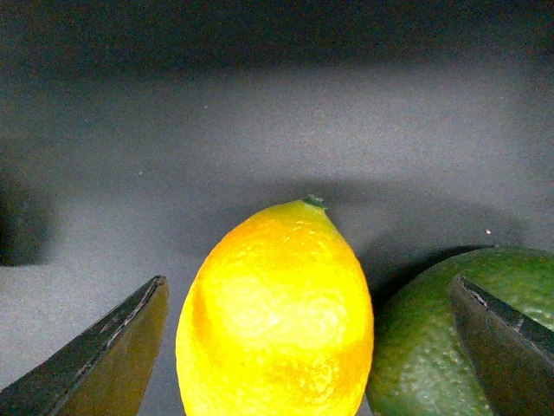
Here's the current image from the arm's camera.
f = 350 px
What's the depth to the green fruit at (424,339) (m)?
Close to 0.10 m.
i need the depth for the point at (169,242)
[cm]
15 cm or so.
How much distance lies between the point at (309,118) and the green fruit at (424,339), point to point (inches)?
It's about 4 in.
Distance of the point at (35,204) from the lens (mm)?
I'd say 158 mm.
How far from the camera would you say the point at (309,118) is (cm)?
Approximately 14 cm.
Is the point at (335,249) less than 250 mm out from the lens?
Yes.
